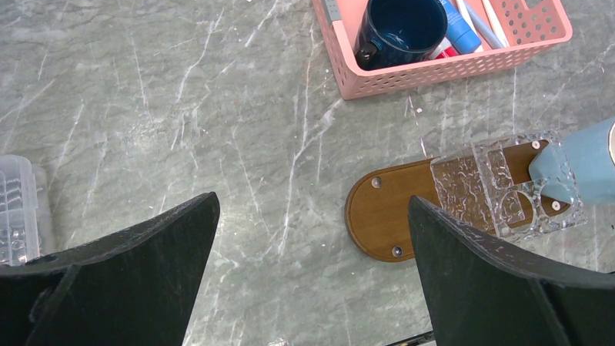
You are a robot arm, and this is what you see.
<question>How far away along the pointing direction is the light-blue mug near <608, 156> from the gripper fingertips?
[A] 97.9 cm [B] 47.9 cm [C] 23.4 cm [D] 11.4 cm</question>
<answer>[D] 11.4 cm</answer>
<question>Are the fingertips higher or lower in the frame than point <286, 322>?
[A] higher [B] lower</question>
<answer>[A] higher</answer>
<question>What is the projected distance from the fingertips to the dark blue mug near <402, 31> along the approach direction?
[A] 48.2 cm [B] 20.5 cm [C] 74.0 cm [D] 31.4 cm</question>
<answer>[D] 31.4 cm</answer>
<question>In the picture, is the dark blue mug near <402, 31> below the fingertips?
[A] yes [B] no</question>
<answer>[B] no</answer>
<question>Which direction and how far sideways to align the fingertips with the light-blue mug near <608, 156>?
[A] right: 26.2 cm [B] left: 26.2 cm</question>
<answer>[A] right: 26.2 cm</answer>
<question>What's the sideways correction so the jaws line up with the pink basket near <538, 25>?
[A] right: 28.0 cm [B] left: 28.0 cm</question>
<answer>[A] right: 28.0 cm</answer>
